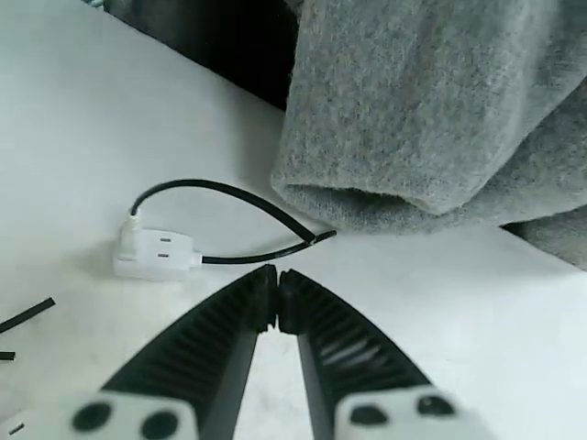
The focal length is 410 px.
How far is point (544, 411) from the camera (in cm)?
30.7
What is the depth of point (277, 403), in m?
0.258
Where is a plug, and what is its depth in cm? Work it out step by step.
Position in the image: (148, 254)
Endpoints: (117, 245), (193, 267)
Size in the image = sqrt((193 - 117)**2 + (267 - 245)**2) = 79 px
Real size ~ 5.1 cm
Depth = focal length * real size / size in the image = 410 * 5.1 / 79 = 26.5 cm
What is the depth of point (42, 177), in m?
0.296
